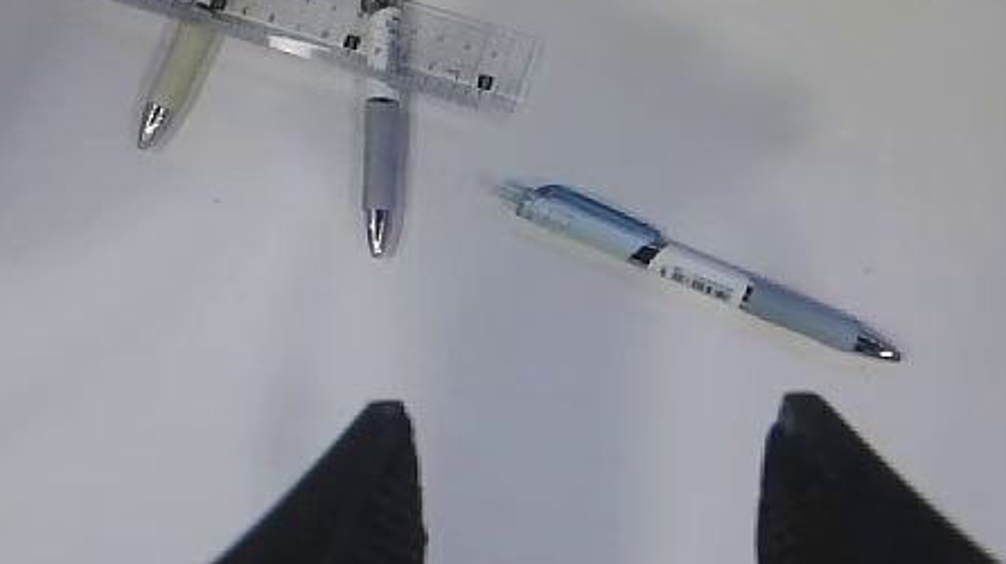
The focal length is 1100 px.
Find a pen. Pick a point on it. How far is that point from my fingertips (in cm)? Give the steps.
Where the fingertips would meet: at (582, 428), depth ≈ 12.1 cm
Pen: at (556, 206), depth ≈ 37.9 cm
Ahead = object depth - fingertip depth = 37.9 - 12.1 = 25.8 cm
Right of the fingertips ≈ -1.2 cm
Down from the fingertips ≈ -2.2 cm
Total distance = sqrt(ahead^2 + right^2 + down^2) = sqrt(25.8^2 + (-1.2)^2 + (-2.2)^2) = 25.9 cm
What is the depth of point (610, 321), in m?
0.380
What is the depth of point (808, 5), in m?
0.401
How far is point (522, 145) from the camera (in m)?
0.393
